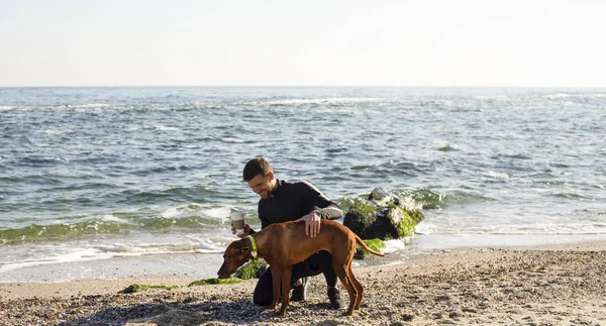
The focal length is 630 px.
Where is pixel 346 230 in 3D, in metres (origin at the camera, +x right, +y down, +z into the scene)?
(0.42, 0.65, 5.99)

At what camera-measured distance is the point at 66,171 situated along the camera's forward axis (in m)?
20.3

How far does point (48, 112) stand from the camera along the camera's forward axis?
45.9m

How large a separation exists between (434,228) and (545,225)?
245cm

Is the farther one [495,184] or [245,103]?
[245,103]

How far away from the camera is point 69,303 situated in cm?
738

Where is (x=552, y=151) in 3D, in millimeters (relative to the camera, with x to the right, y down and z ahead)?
(10533, -468, 26469)

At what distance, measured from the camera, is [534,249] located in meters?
11.1

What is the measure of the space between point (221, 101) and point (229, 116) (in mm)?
24362

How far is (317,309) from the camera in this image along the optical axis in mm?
6617

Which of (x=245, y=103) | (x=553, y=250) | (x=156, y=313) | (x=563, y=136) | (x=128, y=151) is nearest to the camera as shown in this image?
(x=156, y=313)

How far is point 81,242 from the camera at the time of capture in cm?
1234

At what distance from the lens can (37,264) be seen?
34.8 feet

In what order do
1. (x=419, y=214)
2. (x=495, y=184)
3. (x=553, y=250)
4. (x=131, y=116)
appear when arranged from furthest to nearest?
1. (x=131, y=116)
2. (x=495, y=184)
3. (x=419, y=214)
4. (x=553, y=250)

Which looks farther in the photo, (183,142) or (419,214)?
(183,142)

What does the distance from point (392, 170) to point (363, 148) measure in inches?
230

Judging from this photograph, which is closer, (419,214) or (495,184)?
(419,214)

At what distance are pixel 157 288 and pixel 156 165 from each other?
46.3 feet

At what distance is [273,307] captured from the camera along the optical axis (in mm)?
6461

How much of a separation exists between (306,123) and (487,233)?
2747 centimetres

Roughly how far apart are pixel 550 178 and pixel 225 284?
47.8ft

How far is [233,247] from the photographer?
19.3 ft

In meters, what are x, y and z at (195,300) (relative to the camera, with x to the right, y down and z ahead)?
(-1.23, 1.57, 7.16)
